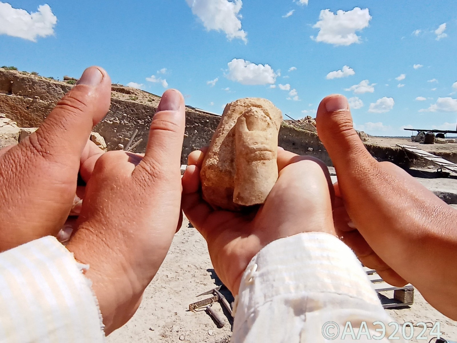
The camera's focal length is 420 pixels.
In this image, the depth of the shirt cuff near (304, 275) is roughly 11.4in.
